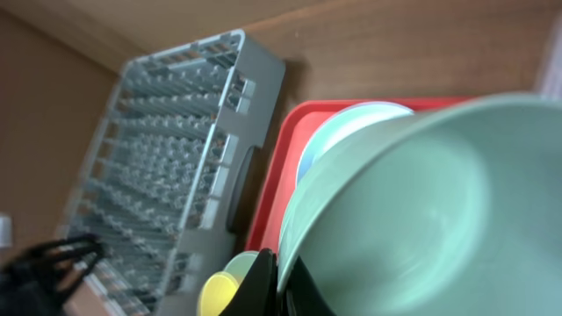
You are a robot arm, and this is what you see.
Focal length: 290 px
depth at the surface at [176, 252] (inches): 15.4
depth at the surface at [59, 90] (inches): 30.4
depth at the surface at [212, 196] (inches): 16.7
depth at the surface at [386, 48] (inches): 15.5
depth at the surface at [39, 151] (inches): 29.2
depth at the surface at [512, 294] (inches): 5.2
